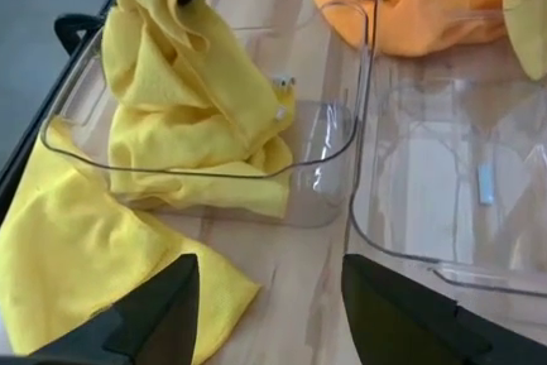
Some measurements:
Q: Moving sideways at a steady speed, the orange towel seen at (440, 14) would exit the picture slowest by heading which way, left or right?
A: left
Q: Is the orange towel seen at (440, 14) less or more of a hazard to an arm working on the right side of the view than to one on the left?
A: more
